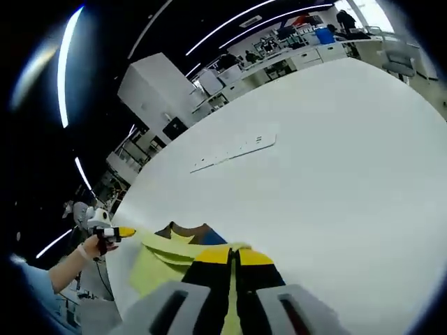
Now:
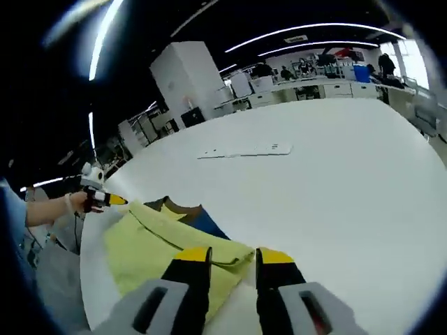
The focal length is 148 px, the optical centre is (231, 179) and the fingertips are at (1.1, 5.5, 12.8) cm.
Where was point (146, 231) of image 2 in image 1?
[164, 260]
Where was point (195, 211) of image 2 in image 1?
[201, 230]
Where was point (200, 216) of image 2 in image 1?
[207, 234]
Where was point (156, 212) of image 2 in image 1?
[167, 240]
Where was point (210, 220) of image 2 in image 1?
[218, 236]
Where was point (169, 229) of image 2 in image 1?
[184, 253]
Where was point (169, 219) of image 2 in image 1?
[181, 244]
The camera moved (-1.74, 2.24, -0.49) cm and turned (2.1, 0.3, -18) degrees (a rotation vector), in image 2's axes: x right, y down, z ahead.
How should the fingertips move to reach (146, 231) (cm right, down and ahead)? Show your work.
Same point in image 1: (164, 260)
Lens distortion: too large to triangulate
Depth by eye ≈ 23.9 cm
Right of the camera ≈ -16.6 cm
Down from the camera ≈ 10.2 cm
Offset = (right, down, depth) - fingertips = (-16.6, 10.2, 23.9) - (1.1, 5.5, 12.8) = (-17.7, 4.7, 11.1) cm
Would the fingertips close on that exact spot? no
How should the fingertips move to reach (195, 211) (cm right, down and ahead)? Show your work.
Same point in image 1: (201, 230)
Lens distortion: too large to triangulate
Depth by eye ≈ 24.2 cm
Right of the camera ≈ -6.2 cm
Down from the camera ≈ 5.5 cm
Offset = (right, down, depth) - fingertips = (-6.2, 5.5, 24.2) - (1.1, 5.5, 12.8) = (-7.3, 0.0, 11.4) cm
Would the fingertips close on that exact spot? no
